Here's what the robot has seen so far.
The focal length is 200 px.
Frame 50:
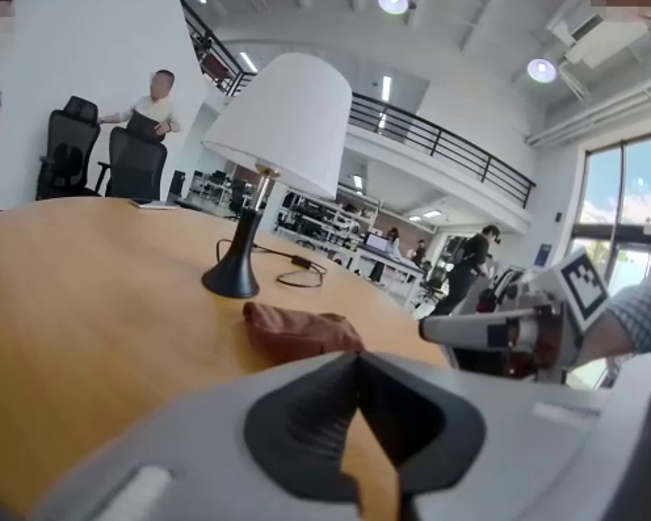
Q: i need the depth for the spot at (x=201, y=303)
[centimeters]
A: 24.1 cm.
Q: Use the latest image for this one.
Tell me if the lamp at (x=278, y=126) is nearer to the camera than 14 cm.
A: No.
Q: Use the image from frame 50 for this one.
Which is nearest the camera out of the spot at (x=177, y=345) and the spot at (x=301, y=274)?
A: The spot at (x=177, y=345).
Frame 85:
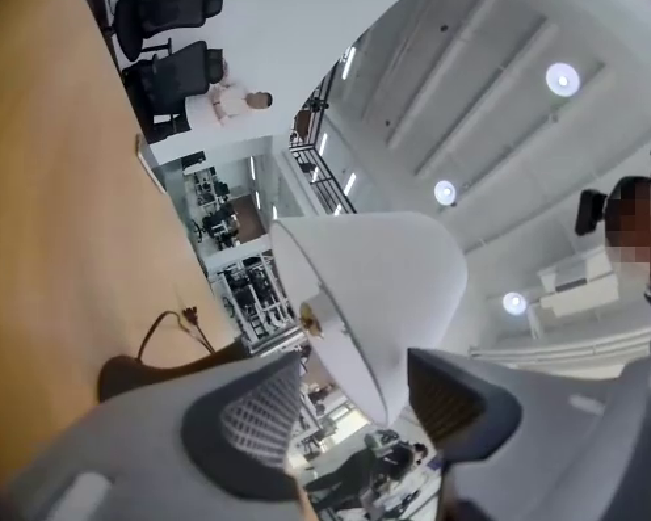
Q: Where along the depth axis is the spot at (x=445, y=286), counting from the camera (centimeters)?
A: 13.8 cm.
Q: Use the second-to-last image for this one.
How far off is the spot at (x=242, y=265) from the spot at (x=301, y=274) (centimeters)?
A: 20.9 cm.
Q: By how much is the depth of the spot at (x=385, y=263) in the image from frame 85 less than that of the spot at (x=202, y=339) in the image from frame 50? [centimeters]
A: 6.0 cm.
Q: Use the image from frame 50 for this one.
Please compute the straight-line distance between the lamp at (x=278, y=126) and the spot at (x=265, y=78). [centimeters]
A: 9.0 cm.
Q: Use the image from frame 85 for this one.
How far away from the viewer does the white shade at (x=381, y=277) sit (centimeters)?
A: 12.2 cm.
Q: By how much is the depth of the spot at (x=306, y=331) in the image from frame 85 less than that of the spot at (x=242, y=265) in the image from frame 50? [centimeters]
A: 11.6 cm.
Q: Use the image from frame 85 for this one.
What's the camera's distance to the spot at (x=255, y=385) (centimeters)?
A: 7.7 cm.
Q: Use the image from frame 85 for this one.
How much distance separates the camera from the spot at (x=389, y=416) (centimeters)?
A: 11.6 cm.
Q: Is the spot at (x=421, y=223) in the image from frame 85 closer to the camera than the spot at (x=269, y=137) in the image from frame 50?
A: Yes.
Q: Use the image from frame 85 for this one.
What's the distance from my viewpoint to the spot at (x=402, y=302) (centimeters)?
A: 12.0 cm.
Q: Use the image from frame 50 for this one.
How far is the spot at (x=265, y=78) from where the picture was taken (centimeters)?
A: 19.5 cm.
